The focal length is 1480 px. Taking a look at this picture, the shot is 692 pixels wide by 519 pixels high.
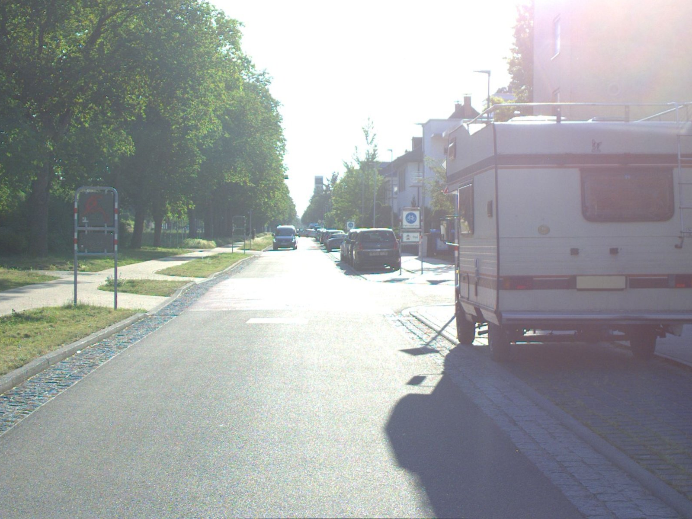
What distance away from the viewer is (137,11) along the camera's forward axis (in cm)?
4925

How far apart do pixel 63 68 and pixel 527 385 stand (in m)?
32.1

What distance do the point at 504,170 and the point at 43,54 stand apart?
101 feet

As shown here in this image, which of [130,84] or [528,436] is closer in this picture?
[528,436]

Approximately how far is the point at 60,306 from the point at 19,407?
1441 centimetres

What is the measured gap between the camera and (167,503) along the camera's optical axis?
8.32 metres

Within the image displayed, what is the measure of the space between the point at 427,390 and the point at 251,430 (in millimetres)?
3497

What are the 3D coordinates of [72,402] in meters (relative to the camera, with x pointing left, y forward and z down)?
(2.40, 12.98, 1.25)

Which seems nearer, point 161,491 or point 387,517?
point 387,517

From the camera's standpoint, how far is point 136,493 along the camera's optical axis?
868cm

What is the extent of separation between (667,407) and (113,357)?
7.22 metres

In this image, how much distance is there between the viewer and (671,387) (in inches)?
562

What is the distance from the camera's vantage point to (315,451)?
400 inches

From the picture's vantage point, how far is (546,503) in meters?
8.70

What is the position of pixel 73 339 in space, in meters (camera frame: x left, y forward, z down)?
(3.55, 19.28, 1.03)

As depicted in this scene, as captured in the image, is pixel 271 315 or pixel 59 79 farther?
pixel 59 79

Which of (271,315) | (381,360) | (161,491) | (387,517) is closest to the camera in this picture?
(387,517)

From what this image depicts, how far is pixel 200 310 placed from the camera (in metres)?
28.0

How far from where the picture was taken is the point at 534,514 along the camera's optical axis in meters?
8.21

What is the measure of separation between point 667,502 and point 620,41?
4532 centimetres

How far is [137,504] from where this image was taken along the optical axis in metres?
8.31

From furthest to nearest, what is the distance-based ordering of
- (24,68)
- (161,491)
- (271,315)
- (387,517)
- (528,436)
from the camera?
(24,68) → (271,315) → (528,436) → (161,491) → (387,517)

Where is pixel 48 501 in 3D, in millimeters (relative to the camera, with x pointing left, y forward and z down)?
(1685, 8400, 1367)
